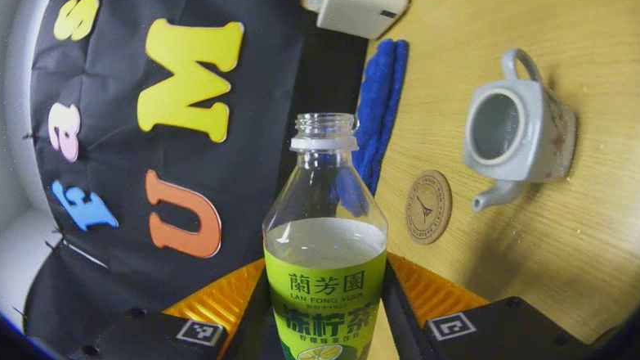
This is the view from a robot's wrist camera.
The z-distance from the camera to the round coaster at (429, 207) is 10.0 inches.
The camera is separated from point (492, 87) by 4.2 inches.
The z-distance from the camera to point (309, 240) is 3.8 inches.
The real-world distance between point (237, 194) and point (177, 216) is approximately 9.1 inches.
